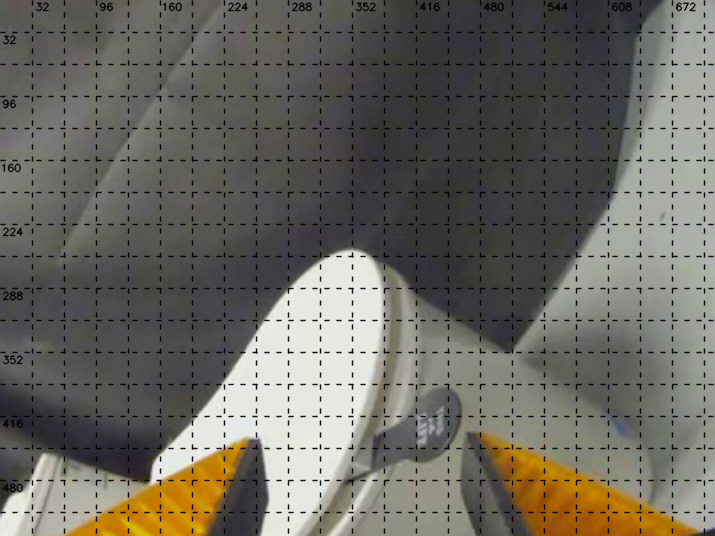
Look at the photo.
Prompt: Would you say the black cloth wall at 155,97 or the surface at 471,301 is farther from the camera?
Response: I think the surface at 471,301.

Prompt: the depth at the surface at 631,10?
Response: 65.0 centimetres or so.

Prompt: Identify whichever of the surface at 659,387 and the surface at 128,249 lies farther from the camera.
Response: The surface at 128,249 is the more distant one.

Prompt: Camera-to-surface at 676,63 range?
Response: 65.6 centimetres or so.

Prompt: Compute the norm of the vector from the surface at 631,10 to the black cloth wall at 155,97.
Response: About 70.6 centimetres apart.

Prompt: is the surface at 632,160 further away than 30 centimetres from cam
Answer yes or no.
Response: Yes.

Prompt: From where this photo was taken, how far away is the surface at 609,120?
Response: About 65.8 centimetres from the camera.

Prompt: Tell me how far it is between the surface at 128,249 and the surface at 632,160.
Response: It's about 70.6 centimetres.

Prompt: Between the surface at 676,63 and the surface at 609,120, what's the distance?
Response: The distance is about 18.3 centimetres.

